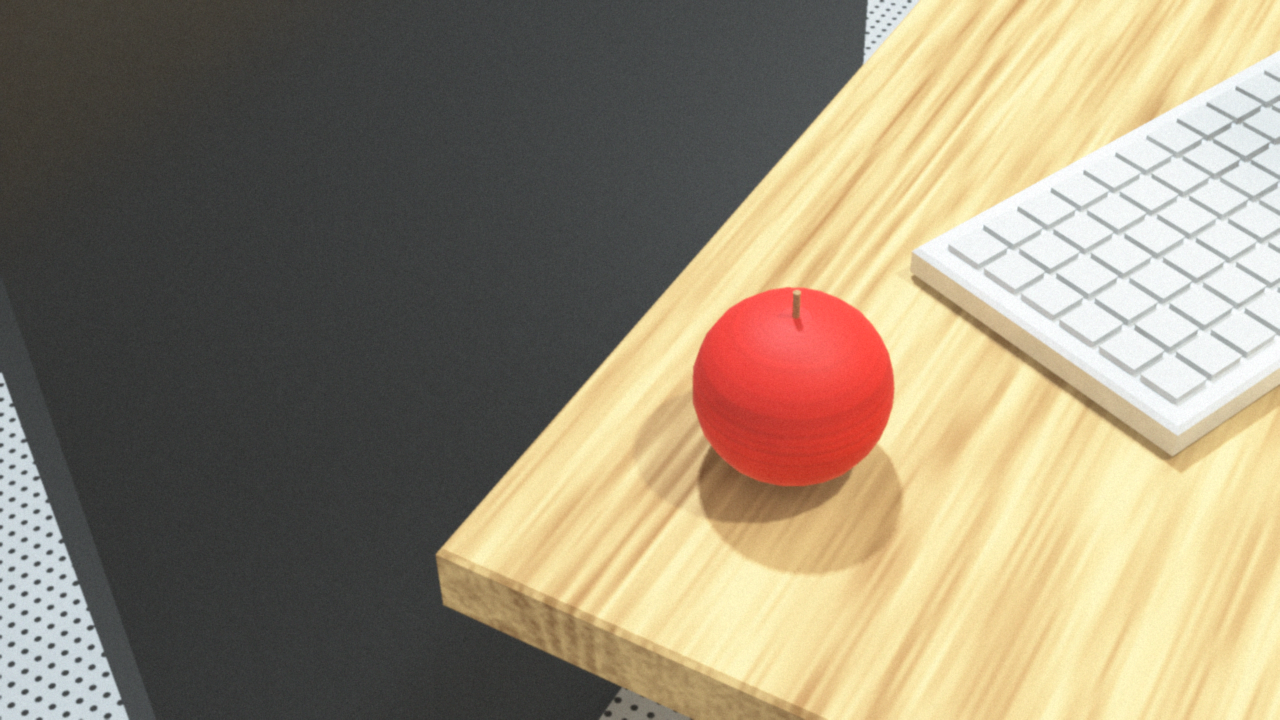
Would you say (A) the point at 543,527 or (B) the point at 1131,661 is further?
(A) the point at 543,527

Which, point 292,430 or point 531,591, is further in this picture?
point 292,430

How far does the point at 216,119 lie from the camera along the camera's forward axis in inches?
26.65

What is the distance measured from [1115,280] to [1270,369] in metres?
0.07

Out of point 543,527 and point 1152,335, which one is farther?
point 1152,335

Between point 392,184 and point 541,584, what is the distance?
0.938 ft

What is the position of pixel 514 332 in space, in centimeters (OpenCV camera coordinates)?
(-6.8, -1.5, 95.4)

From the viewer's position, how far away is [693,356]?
654 mm

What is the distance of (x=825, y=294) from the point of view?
58.9cm

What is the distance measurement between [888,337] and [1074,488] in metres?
0.10

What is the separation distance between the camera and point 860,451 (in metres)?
0.58

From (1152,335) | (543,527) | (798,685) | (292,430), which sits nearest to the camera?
(798,685)

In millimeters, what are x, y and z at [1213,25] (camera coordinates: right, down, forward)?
(267, -155, 814)

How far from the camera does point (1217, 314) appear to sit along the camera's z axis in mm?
638

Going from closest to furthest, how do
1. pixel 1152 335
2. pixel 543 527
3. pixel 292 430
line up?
1. pixel 543 527
2. pixel 1152 335
3. pixel 292 430

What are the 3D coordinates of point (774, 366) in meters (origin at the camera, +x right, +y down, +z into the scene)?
(0.043, 0.002, 0.563)

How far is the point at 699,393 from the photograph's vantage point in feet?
1.91

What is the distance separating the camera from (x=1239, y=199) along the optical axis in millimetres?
689

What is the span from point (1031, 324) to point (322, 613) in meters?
0.40

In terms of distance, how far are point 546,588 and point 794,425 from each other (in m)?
0.10

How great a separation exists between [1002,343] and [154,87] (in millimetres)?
327

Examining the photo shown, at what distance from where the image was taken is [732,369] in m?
0.57

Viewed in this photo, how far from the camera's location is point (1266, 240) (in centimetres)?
67.4
